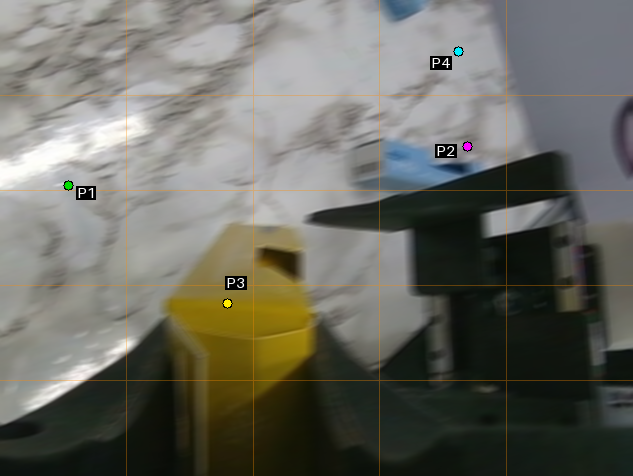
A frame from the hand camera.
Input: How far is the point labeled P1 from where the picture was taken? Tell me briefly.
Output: Depth: 31.9cm.
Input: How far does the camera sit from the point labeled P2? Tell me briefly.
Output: 63.9cm or so.
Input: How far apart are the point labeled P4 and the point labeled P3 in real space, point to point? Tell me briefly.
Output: Close to 60.7cm.
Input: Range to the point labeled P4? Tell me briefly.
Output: Maybe 65.2cm.
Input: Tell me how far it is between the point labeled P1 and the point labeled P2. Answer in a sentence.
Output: They're about 45.0cm apart.
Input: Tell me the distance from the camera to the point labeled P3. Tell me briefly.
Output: 11.6cm or so.
